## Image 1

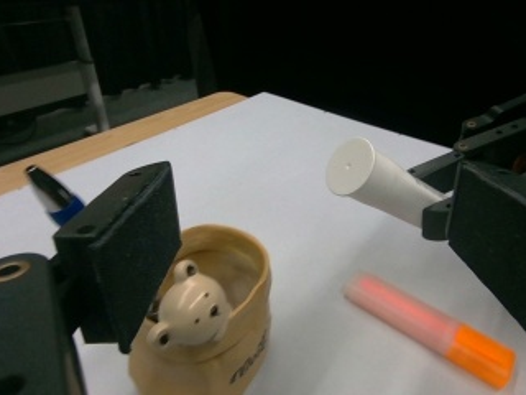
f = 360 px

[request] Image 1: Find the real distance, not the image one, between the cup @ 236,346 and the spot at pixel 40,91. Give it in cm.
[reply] 181.0 cm
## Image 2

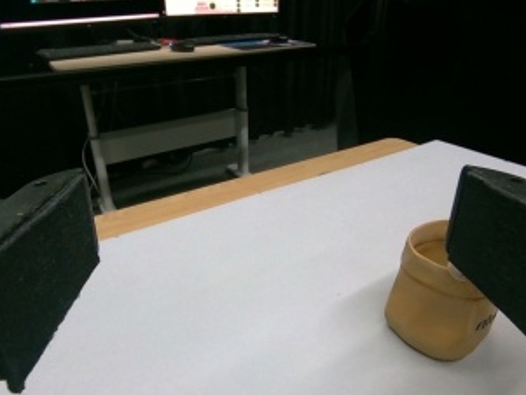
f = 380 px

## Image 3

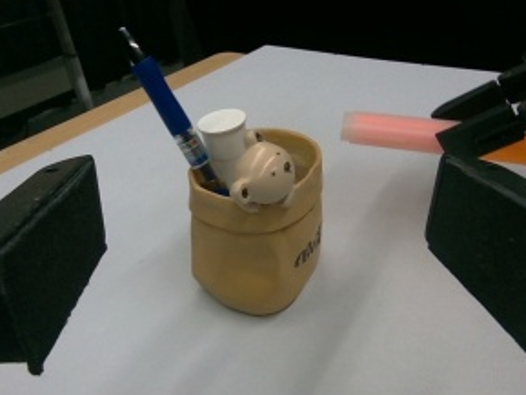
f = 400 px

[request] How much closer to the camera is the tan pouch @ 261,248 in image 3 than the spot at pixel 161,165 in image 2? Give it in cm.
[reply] 210.7 cm
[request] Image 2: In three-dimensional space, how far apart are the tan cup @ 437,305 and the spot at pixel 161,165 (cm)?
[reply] 218.2 cm
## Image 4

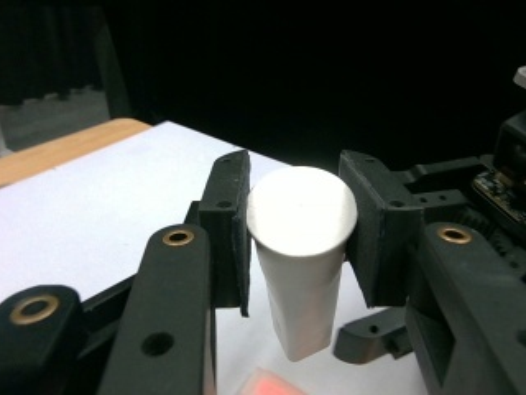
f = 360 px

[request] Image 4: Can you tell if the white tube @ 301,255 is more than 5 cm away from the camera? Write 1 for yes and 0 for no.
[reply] 1
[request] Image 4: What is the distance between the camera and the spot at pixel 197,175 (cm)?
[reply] 44.1 cm
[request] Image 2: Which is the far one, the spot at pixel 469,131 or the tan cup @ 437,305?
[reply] the spot at pixel 469,131
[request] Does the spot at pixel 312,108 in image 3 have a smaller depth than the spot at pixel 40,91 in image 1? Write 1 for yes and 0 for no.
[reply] 1
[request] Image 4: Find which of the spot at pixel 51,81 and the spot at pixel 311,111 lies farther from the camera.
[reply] the spot at pixel 51,81
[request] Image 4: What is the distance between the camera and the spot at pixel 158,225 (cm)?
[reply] 35.3 cm
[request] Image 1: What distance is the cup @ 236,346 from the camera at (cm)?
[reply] 17.4 cm
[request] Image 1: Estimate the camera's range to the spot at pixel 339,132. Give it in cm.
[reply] 50.4 cm
